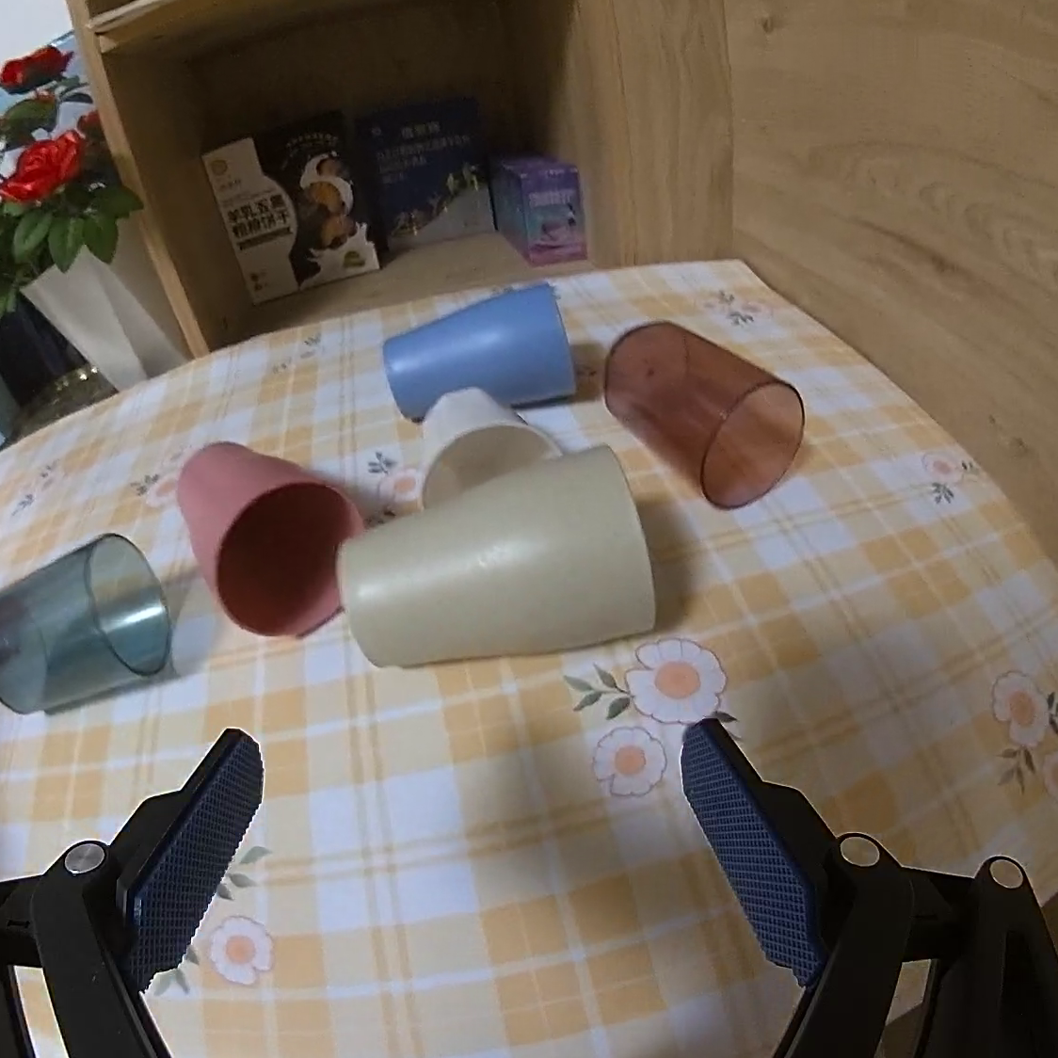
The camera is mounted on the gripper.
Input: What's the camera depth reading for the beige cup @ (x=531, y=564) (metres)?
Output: 0.189 meters.
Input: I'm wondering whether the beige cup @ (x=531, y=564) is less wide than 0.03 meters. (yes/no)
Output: No.
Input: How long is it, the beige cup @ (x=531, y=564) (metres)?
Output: 0.105 meters.
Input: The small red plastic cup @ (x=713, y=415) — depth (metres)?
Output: 0.230 meters.
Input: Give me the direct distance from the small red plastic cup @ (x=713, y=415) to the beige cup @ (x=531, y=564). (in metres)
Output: 0.116 meters.
